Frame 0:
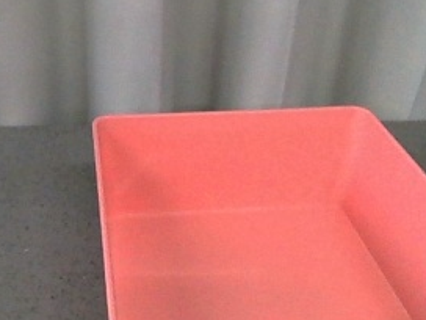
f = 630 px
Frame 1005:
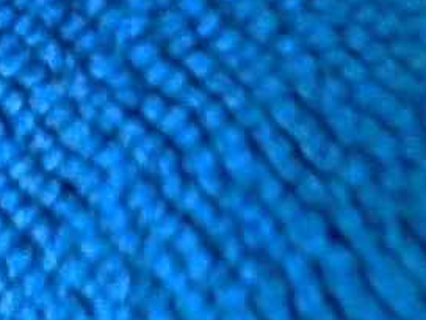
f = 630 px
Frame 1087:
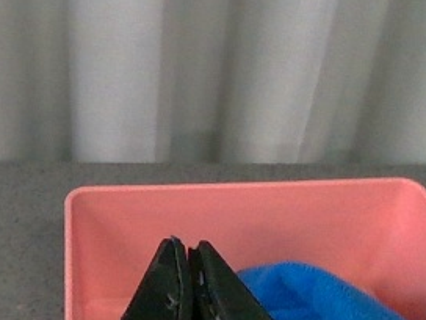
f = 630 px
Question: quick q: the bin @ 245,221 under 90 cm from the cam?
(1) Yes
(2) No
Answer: 1

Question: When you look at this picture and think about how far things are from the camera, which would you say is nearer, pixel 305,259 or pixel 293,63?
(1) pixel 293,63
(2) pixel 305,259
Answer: 2

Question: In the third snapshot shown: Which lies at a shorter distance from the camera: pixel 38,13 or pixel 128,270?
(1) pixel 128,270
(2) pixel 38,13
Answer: 1

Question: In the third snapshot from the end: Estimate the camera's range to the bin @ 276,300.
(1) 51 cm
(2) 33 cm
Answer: 1

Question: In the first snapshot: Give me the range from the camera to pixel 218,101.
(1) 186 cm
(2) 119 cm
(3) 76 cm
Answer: 3

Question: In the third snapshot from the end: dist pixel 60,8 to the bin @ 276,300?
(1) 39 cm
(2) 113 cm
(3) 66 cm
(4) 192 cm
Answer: 1

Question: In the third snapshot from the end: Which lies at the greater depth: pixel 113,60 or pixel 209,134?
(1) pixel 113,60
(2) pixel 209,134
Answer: 1

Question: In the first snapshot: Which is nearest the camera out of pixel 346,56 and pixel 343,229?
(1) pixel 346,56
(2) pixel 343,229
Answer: 2

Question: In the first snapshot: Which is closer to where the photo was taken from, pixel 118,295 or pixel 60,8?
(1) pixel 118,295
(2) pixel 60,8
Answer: 1

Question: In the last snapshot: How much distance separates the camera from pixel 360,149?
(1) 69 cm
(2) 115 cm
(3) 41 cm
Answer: 1

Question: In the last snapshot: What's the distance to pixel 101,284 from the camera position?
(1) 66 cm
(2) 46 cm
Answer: 2

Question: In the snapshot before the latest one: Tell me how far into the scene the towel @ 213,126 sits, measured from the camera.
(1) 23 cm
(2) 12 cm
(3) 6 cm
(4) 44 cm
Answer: 3

